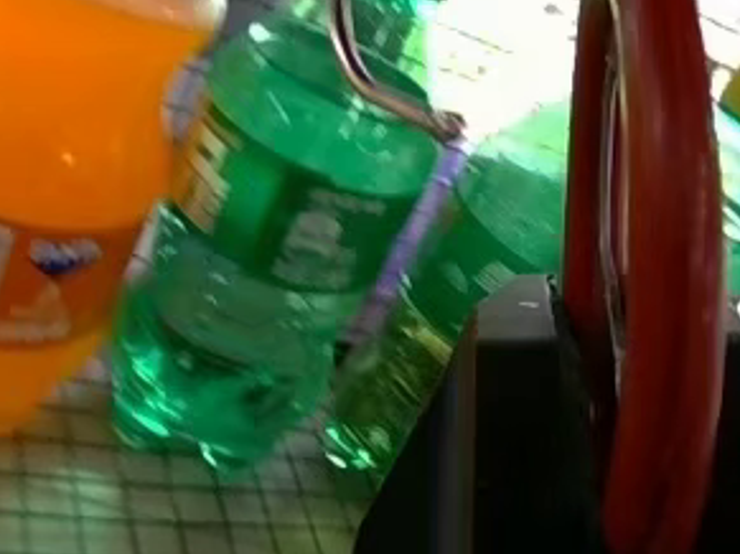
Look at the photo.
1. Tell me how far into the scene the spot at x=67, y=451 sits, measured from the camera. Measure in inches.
10.8
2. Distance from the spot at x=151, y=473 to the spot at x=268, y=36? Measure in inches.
4.7
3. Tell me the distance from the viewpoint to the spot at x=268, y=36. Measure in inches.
9.7
